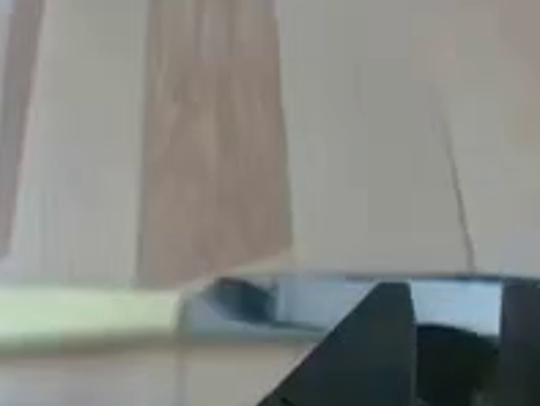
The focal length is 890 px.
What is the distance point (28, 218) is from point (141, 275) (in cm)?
5.1

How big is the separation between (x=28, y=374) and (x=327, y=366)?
0.586ft

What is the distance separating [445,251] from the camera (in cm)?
20.2

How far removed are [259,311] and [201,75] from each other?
0.285 feet

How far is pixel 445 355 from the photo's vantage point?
188 millimetres

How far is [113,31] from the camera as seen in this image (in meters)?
0.301

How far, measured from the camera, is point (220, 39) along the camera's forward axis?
275 millimetres

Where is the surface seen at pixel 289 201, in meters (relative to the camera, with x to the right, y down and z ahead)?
(0.006, -0.001, 0.231)

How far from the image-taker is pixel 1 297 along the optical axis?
25.2cm

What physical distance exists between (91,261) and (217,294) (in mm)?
47

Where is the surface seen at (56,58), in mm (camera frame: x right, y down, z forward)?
(-71, -49, 307)

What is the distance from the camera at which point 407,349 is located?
8.6 cm

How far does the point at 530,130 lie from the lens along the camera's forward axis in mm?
207

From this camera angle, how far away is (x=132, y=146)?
0.269 metres

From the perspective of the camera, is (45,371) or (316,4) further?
(316,4)

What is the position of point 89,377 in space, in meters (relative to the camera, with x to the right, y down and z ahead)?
(-0.045, 0.044, 0.233)

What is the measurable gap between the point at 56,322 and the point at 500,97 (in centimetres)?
12.8

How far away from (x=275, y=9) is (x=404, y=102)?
62mm

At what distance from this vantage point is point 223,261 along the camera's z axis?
231mm
